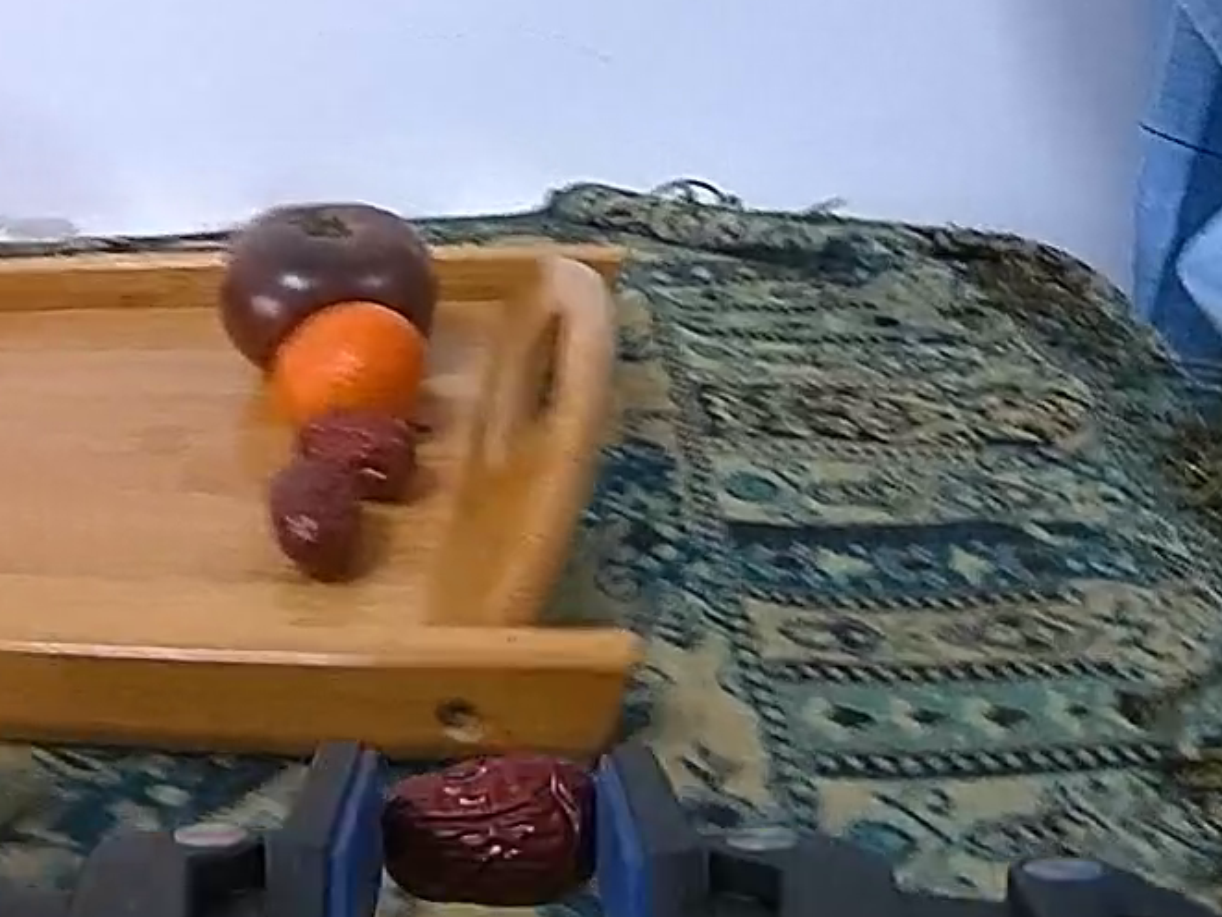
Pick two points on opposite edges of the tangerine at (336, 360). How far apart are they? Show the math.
True span ≈ 4.1 cm
Edges: (270, 362), (425, 359)
Span in pixels = √((425 − 270)² + (362 − 359)²) = 155 px
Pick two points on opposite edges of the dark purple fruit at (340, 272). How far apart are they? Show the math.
True span ≈ 6.2 cm
Edges: (220, 298), (430, 253)
Span in pixels = √((430 − 220)² + (298 − 253)²) = 215 px
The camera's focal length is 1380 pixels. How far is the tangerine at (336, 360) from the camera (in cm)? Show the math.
Depth = focal length × true span ÷ span in pixels = 1380 × 4.1 ÷ 155 = 36.5 cm
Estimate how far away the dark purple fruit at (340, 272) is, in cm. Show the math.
Depth = focal length × true span ÷ span in pixels = 1380 × 6.2 ÷ 215 = 39.8 cm
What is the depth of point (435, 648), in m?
0.236
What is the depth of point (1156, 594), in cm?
29.7
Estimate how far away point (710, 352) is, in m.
0.439
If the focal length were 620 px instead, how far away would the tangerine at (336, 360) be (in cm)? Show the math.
Depth = focal length × true span ÷ span in pixels = 620 × 4.1 ÷ 155 = 16.4 cm
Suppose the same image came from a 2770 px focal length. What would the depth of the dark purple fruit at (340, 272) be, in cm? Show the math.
Depth = focal length × true span ÷ span in pixels = 2770 × 6.2 ÷ 215 = 79.9 cm
